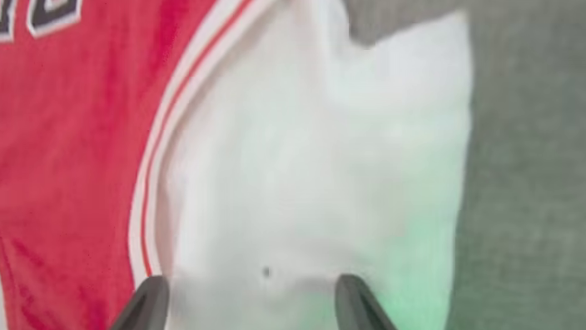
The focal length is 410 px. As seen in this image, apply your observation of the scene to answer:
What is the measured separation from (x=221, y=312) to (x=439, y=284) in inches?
2.38

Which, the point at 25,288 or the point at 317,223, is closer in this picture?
the point at 317,223

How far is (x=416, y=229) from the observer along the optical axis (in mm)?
111

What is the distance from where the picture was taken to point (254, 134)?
4.79 inches

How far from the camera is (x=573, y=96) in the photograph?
0.12 m

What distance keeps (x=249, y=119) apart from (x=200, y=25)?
0.116 ft

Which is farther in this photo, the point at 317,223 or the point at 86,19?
the point at 86,19

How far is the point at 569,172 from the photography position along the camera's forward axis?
114mm

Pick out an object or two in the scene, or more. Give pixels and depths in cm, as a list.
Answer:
- white panel (310, 192): 11.6 cm

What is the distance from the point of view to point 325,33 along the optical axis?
4.68 inches

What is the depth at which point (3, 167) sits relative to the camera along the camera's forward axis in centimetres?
15.4

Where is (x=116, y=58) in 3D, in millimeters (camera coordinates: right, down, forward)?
(-63, -38, 145)

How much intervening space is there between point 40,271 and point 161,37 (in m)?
0.10

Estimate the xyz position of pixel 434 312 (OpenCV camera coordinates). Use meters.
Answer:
(0.038, 0.040, 0.112)

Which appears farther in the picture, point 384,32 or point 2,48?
point 2,48

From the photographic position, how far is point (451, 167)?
0.372 feet

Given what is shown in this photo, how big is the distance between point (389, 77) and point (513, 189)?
0.146ft

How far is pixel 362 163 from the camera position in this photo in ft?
0.37
